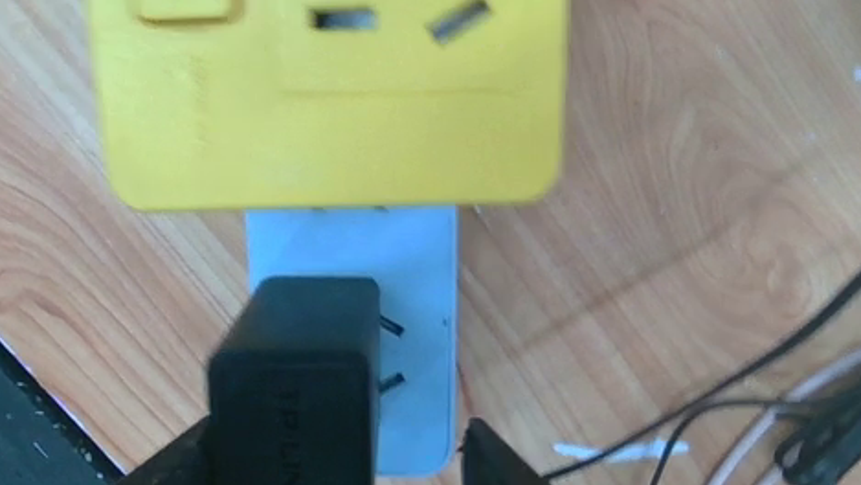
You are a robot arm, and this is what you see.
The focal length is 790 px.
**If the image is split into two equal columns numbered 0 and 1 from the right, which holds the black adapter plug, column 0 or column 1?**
column 1

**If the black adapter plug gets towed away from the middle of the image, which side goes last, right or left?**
right

